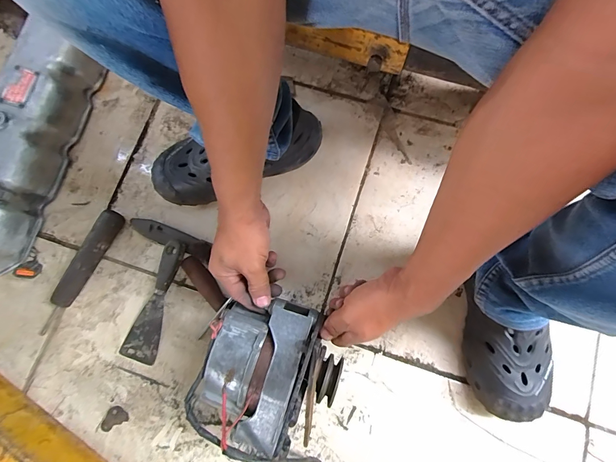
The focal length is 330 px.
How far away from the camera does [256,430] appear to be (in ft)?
1.229

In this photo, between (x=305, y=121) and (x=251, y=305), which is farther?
(x=305, y=121)

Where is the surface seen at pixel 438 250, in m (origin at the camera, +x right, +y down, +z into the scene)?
(0.109, 0.016, 0.278)

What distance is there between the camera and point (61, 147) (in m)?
0.571

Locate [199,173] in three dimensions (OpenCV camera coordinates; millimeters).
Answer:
(-167, -88, 514)

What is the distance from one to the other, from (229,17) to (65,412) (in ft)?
1.882

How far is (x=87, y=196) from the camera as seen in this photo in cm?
56.8

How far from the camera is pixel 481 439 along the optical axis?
463 millimetres

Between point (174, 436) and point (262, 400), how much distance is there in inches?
8.21

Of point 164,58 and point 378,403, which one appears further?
point 378,403

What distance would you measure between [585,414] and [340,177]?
49.3 cm

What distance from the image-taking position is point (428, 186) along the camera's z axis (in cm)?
55.5

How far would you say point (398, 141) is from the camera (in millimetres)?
577

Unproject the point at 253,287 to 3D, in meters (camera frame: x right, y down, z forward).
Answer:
(-0.062, 0.064, 0.378)

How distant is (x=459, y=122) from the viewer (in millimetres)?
576

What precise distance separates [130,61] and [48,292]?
0.426 m

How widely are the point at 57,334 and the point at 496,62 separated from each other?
0.664m

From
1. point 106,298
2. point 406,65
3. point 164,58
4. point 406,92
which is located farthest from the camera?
point 406,92

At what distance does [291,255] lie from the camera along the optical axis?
1.782 feet

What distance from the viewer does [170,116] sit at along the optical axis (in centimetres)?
59.9

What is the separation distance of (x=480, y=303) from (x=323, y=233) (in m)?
0.249

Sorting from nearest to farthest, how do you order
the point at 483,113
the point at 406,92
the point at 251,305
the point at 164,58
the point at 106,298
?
1. the point at 483,113
2. the point at 164,58
3. the point at 251,305
4. the point at 106,298
5. the point at 406,92

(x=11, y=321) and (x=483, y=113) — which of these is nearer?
(x=483, y=113)
